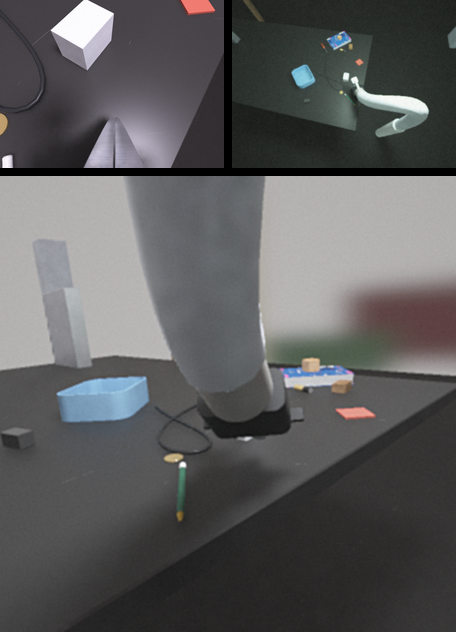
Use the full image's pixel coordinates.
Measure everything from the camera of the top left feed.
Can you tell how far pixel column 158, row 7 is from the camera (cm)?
About 21.8 cm
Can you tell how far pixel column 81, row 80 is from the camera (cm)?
About 16.0 cm
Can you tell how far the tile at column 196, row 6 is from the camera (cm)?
About 22.1 cm
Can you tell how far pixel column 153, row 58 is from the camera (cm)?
About 18.0 cm
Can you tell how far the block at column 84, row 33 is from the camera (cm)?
About 13.0 cm
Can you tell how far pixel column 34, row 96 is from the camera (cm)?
About 14.8 cm
